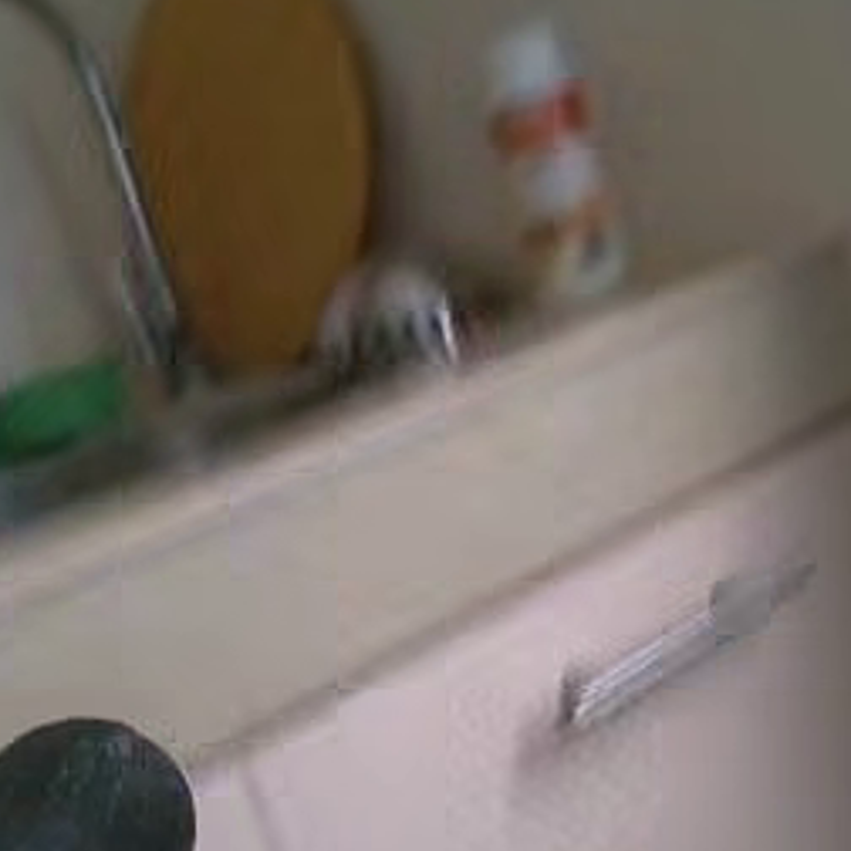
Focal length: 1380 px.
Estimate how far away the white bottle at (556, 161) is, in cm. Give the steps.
Real span ≈ 4.7 cm
Edges: (512, 174), (596, 151)
Span in the image = sqrt((596 - 512)^2 + (174 - 151)^2) = 87 px
Distance = focal length * real span / span in the image = 1380 * 4.7 / 87 = 74.6 cm
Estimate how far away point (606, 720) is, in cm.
60.9
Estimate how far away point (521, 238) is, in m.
0.760
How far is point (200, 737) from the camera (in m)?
0.482
